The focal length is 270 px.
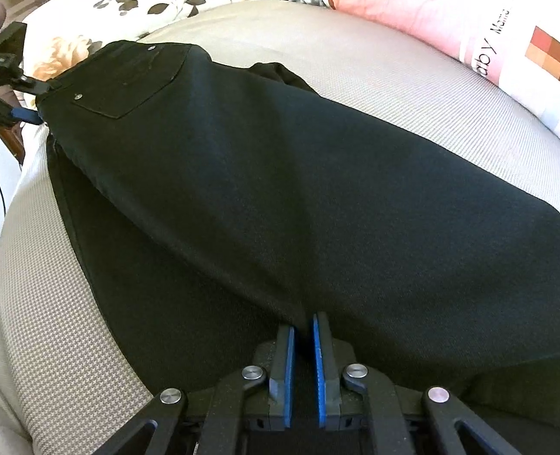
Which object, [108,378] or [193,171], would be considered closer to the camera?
[108,378]

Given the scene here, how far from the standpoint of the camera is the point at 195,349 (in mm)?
112

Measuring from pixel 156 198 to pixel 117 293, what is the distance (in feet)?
0.20

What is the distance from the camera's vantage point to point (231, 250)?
0.429 ft

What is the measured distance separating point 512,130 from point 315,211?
0.28m

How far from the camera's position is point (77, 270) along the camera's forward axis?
0.466 ft

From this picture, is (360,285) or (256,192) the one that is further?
(256,192)

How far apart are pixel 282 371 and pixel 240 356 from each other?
0.145 feet

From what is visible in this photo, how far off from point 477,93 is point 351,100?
0.666 feet

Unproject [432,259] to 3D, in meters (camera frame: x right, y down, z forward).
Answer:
(0.075, 0.015, 0.115)

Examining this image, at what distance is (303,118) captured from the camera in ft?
0.56

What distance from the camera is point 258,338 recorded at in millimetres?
113

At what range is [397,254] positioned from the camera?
0.12 m

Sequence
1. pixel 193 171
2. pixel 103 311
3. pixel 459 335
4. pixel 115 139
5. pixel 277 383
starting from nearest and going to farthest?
pixel 277 383 → pixel 459 335 → pixel 103 311 → pixel 193 171 → pixel 115 139

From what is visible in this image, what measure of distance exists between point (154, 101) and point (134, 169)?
8.3 centimetres

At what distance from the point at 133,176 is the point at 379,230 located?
0.16m

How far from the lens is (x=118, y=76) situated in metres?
0.24

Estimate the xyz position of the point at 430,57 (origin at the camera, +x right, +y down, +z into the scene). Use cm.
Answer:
(21.3, -26.3, 29.0)

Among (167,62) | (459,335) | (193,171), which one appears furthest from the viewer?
(167,62)

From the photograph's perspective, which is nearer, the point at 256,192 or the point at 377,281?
the point at 377,281

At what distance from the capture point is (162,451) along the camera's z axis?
0.130 ft

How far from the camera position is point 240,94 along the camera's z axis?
7.50 inches

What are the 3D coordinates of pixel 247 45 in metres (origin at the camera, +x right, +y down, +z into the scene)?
(-0.049, -0.247, 0.299)
